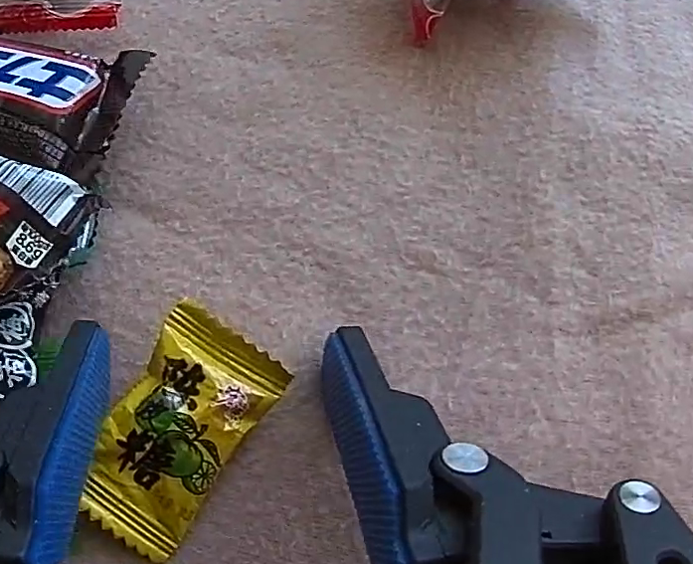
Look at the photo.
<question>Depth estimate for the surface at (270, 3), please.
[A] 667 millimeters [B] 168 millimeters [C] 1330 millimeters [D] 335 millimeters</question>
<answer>[B]</answer>
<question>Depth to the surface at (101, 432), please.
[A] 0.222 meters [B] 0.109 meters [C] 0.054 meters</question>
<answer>[B]</answer>
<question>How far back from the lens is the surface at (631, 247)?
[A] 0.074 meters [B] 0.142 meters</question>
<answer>[B]</answer>
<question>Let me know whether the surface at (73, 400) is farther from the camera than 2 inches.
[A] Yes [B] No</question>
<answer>[A]</answer>
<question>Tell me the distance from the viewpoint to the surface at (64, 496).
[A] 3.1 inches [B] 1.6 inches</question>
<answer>[A]</answer>
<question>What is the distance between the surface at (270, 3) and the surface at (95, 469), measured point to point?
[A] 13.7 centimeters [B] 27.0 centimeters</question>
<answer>[A]</answer>
